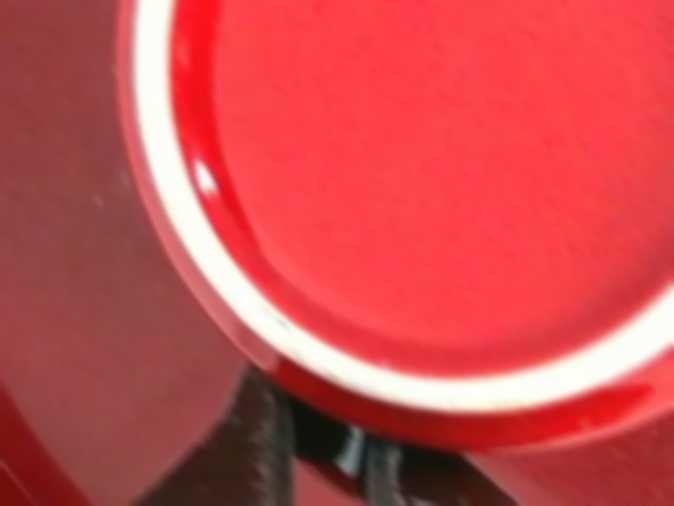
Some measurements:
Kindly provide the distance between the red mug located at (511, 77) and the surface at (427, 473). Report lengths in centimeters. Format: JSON {"result_cm": 4.2}
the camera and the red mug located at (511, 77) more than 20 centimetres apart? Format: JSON {"result": false}
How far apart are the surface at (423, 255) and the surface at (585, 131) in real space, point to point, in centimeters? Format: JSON {"result_cm": 2.1}
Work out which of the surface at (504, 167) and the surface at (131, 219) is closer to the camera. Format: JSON {"result": "surface at (504, 167)"}
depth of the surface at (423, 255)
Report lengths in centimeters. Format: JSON {"result_cm": 9.5}
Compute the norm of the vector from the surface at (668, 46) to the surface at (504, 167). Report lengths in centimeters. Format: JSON {"result_cm": 2.0}
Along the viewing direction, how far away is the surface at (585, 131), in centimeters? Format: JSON {"result_cm": 9.0}
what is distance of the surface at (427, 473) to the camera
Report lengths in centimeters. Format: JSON {"result_cm": 9.1}
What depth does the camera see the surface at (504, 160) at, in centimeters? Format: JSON {"result_cm": 9.3}
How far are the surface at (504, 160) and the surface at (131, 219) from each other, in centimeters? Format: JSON {"result_cm": 13.1}
